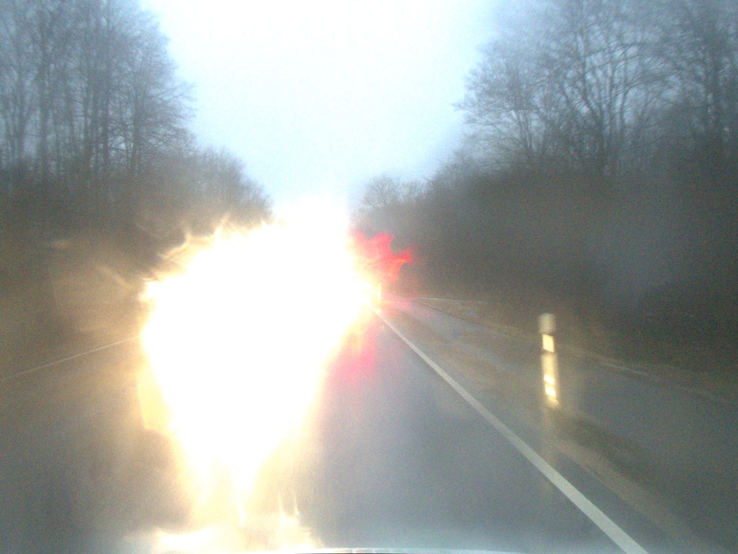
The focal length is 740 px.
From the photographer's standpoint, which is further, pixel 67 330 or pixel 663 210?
pixel 67 330

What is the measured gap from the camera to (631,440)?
7471 millimetres

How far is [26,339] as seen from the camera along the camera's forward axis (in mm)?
28073

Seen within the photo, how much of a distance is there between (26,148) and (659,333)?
25617mm

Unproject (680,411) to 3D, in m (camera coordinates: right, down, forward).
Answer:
(3.85, 1.59, 9.31)

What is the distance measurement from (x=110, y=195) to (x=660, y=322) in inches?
874

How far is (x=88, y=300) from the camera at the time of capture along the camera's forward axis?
31.9m

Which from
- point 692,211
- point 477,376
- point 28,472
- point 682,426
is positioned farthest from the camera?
point 692,211

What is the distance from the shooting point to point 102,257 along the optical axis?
142 ft

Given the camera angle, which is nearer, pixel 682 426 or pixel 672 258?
pixel 682 426

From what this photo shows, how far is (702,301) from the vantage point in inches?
1117

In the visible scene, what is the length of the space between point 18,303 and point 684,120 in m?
26.1

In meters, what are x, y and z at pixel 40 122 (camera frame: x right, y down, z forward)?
(-15.32, -6.86, 34.44)

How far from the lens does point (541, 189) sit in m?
46.5

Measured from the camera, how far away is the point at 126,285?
39516 mm

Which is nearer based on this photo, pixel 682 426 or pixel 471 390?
pixel 682 426

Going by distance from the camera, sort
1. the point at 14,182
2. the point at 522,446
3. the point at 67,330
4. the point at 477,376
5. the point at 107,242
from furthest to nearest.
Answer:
1. the point at 107,242
2. the point at 14,182
3. the point at 67,330
4. the point at 477,376
5. the point at 522,446

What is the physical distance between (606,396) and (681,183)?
45.0 ft

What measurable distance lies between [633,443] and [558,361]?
1.69 meters

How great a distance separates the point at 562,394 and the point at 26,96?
28.6 meters

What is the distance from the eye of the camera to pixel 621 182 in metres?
32.8

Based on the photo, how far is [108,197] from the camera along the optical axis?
3139cm

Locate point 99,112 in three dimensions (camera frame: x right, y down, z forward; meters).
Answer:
(-11.46, -6.64, 31.38)
